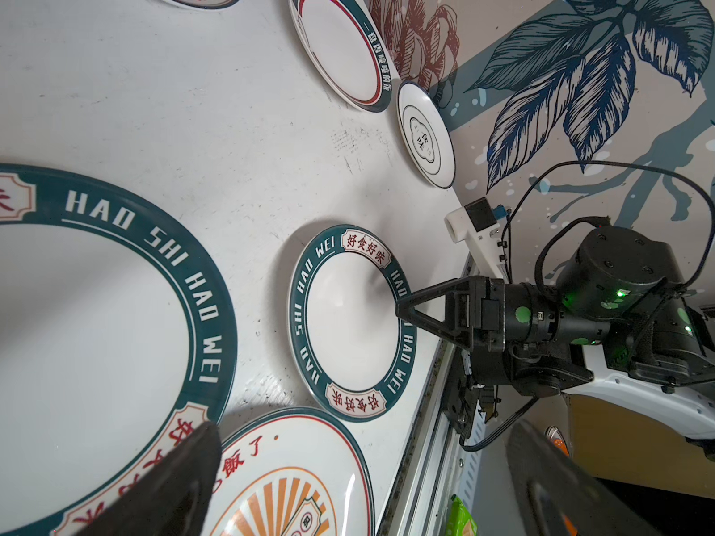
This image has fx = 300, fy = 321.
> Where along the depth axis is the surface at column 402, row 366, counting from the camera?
about 35.5 cm
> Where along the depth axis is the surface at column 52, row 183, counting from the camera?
about 16.1 cm
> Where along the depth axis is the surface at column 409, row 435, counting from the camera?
about 34.7 cm
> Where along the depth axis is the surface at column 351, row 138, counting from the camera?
about 38.2 cm
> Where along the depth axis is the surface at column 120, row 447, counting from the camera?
about 16.8 cm
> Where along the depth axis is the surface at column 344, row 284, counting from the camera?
about 32.1 cm
